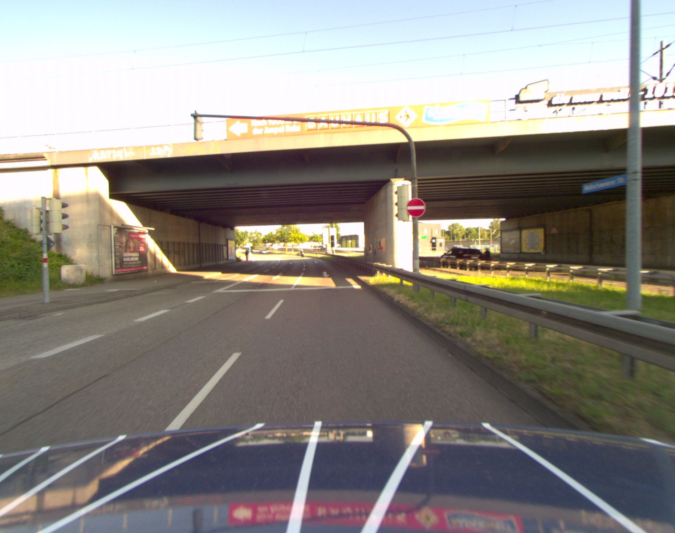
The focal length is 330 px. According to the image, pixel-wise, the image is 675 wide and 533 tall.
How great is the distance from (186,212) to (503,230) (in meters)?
36.1

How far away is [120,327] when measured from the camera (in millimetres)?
7704

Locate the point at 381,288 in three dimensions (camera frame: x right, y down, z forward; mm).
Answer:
(1570, 816, 12340)

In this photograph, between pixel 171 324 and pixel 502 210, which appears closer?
pixel 171 324

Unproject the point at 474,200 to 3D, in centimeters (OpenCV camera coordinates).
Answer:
(1037, -514, 2572)

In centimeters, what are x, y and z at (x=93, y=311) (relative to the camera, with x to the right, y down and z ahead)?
(-810, 147, 1030)

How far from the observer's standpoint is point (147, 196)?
18819 mm

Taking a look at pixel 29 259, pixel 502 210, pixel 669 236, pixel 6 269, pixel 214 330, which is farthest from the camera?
pixel 502 210

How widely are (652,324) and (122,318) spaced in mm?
11693

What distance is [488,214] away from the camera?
36.6 m

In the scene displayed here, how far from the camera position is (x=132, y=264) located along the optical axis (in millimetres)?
18943

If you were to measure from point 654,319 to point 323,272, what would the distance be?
2052 cm

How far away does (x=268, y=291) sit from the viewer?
14.2 m

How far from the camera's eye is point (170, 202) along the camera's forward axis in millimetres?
21790

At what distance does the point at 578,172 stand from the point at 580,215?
1664cm

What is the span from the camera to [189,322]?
8.18 metres

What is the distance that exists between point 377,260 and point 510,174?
8.02 metres

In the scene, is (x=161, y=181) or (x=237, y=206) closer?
(x=161, y=181)

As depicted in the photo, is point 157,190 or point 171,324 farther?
point 157,190

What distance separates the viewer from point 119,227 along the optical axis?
57.7ft

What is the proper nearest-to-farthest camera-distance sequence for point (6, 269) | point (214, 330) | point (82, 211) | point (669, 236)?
point (214, 330) < point (6, 269) < point (82, 211) < point (669, 236)

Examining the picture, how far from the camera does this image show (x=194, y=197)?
1968cm

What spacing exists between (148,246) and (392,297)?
18314 mm
